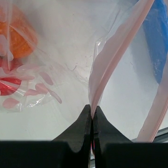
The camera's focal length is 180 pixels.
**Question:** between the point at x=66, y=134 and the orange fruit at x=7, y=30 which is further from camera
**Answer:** the orange fruit at x=7, y=30

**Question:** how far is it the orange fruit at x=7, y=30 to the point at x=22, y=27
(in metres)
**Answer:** 0.024 m

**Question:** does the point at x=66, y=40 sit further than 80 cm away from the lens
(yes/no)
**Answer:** no

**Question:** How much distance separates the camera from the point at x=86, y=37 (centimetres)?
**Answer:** 33.3 cm

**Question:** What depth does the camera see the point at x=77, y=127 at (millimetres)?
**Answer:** 98 mm

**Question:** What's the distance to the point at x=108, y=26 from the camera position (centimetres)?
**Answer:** 33.1 cm

